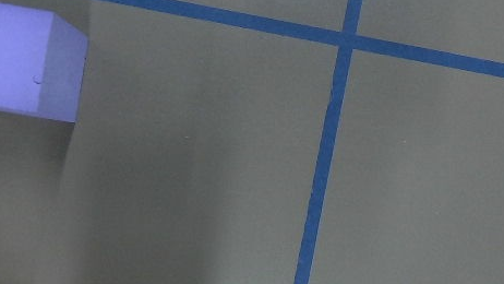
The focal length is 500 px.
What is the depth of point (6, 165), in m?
0.35
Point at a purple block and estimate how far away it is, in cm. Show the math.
Pixel: (11, 58)
Edge pixels: (3, 111), (21, 6)
Span in the image = √((21 - 3)² + (111 - 6)²) = 107 px
Actual span ≈ 6.2 cm
Distance = focal length · actual span / span in the image = 500 · 6.2 / 107 = 29.0 cm
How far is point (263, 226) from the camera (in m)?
0.36
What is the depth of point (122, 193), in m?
0.35
